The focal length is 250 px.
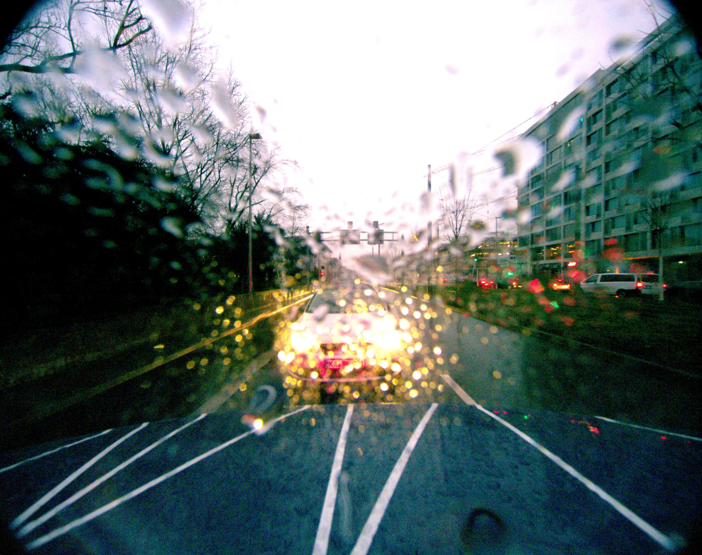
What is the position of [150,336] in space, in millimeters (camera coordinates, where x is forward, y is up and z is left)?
(5626, -1278, 4595)

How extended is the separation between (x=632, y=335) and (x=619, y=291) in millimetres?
16810

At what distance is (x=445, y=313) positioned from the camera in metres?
10.6

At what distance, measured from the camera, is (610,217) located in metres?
36.2

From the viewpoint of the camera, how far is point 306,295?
72.9 feet

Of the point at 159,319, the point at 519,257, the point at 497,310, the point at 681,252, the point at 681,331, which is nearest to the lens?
the point at 159,319

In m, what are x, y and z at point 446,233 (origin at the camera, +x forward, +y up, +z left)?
(13.80, 2.62, -5.25)

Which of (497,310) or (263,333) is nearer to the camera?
(263,333)

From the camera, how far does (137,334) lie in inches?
208

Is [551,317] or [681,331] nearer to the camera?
[681,331]

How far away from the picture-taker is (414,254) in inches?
962

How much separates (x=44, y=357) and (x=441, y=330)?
820cm

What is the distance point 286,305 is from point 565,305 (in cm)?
1422

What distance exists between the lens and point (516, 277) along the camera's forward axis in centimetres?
6538

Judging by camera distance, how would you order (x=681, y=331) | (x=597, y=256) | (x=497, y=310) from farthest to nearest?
(x=597, y=256) > (x=497, y=310) > (x=681, y=331)

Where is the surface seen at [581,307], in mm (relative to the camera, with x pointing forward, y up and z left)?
(11011, -1217, -10255)

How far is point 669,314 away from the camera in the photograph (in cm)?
892

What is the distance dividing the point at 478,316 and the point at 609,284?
56.1 feet

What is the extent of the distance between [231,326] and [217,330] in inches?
50.4

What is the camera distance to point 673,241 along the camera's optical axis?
1141 inches

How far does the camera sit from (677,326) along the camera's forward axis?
688cm

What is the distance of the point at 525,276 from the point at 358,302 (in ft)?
248
